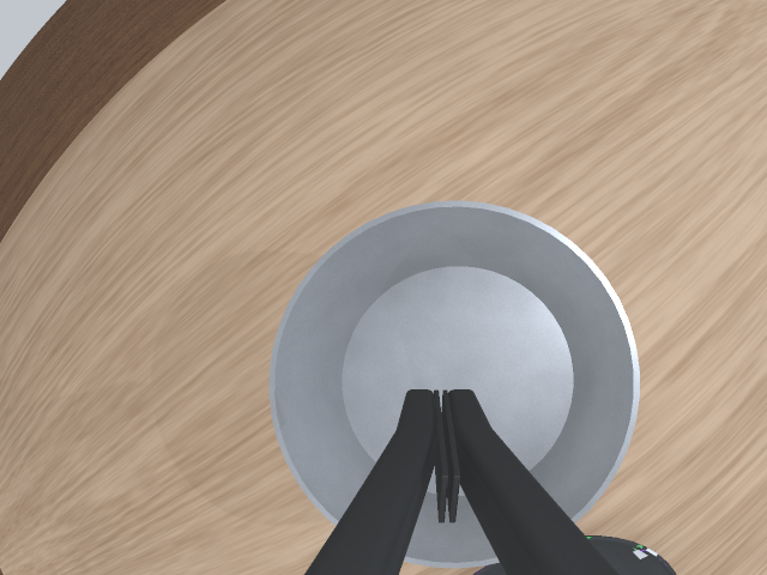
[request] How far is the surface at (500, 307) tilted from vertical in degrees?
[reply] About 90 degrees.
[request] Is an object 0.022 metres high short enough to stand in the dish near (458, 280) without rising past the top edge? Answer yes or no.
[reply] Yes.
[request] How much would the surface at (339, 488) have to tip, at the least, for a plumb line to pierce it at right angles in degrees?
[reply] About 76 degrees.
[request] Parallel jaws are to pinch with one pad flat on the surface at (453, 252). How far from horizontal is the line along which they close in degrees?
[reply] About 16 degrees.
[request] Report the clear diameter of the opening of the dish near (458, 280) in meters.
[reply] About 0.134 metres.
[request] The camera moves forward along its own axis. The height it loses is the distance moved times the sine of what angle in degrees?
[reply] About 73 degrees.
